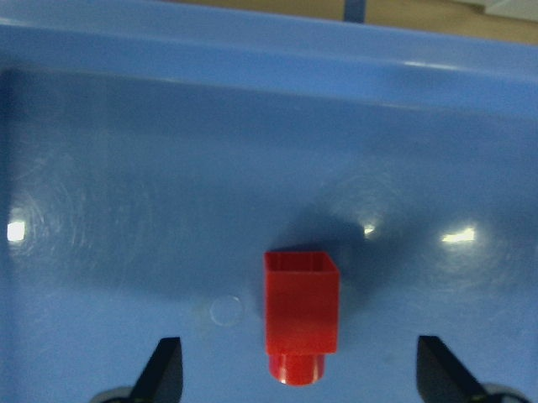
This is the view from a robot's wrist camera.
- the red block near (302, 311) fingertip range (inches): 0.5
